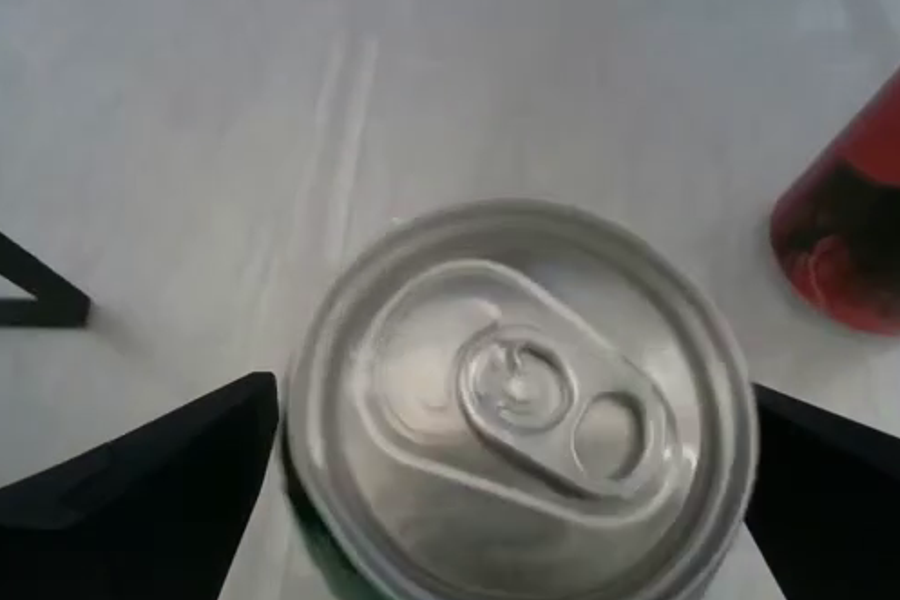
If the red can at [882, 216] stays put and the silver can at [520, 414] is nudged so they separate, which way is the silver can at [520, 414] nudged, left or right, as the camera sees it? left
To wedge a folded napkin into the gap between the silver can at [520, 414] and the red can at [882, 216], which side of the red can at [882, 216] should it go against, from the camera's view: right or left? left
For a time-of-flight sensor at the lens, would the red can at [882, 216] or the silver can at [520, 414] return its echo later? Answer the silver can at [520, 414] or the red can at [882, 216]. the red can
